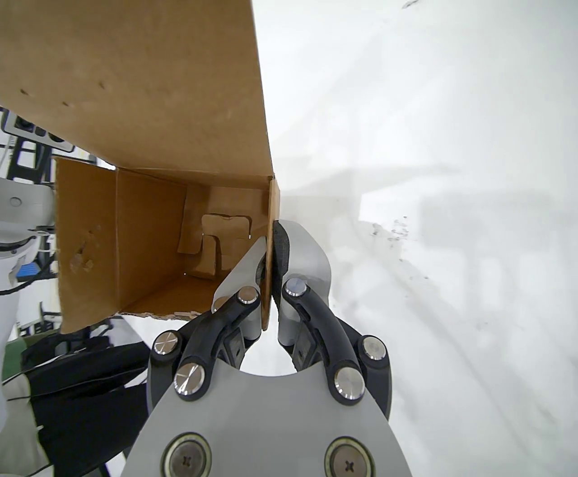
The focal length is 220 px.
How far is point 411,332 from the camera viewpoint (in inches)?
5.77

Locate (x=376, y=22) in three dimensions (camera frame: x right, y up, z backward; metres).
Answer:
(0.080, 0.164, -0.152)

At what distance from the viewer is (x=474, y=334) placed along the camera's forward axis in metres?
0.126

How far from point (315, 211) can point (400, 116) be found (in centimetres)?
9.4

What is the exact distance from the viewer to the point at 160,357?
0.217ft

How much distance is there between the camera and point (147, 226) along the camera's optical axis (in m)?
0.182

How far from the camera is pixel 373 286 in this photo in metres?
0.161

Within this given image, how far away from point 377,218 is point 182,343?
14.6 centimetres

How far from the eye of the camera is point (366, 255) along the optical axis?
164 mm

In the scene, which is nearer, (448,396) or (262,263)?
(262,263)

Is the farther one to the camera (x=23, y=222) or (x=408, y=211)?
(x=23, y=222)

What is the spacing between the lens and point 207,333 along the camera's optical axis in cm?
7.1

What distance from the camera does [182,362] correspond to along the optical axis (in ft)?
0.203

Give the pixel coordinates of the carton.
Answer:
(136, 91)

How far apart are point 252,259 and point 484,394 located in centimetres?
16.9

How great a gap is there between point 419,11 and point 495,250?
17.2 centimetres

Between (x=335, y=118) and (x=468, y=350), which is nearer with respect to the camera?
(x=468, y=350)

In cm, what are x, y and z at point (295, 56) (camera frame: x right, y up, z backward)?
(2.1, 16.7, -19.4)
